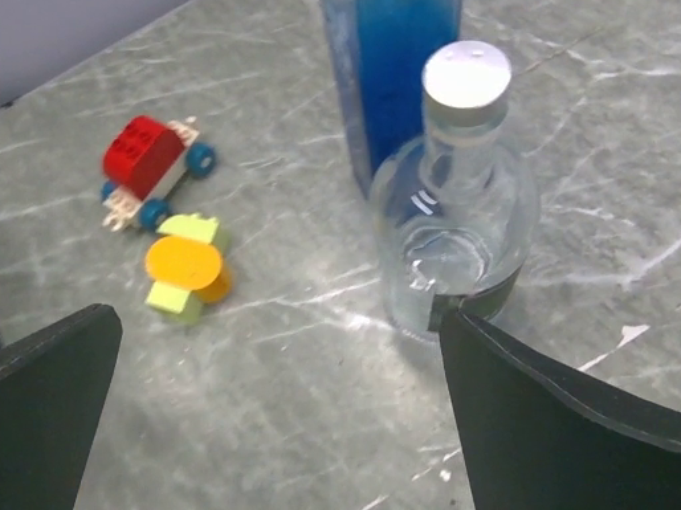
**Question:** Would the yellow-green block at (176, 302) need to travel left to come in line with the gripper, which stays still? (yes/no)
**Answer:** No

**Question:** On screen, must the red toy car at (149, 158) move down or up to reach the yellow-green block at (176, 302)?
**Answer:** Down

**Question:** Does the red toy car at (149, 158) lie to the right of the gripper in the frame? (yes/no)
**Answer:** No

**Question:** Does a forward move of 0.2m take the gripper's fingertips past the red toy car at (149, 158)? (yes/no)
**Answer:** No

